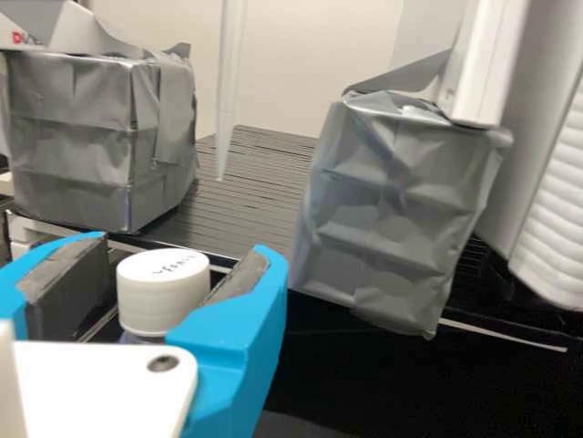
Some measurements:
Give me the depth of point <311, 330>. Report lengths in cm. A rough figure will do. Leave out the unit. 28
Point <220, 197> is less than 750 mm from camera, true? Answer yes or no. yes
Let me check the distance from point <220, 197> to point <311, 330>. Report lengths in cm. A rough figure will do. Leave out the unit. 16
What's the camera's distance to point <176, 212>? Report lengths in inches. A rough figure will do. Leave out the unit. 13
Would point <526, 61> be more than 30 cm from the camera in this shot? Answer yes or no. no
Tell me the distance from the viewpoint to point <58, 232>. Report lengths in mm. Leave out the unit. 287
